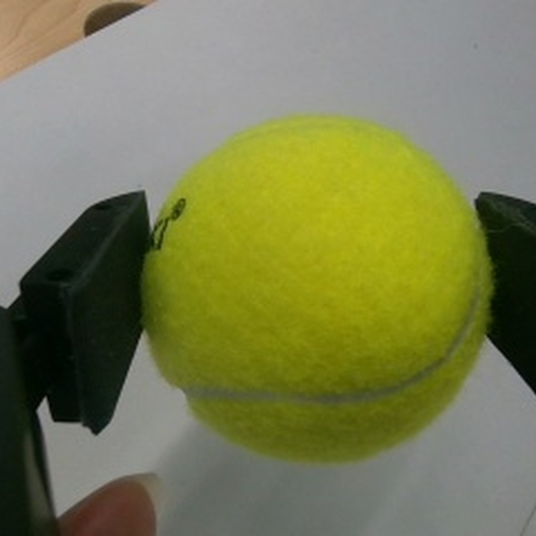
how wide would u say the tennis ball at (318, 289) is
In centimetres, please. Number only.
7.0
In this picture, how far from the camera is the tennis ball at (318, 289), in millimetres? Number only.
81
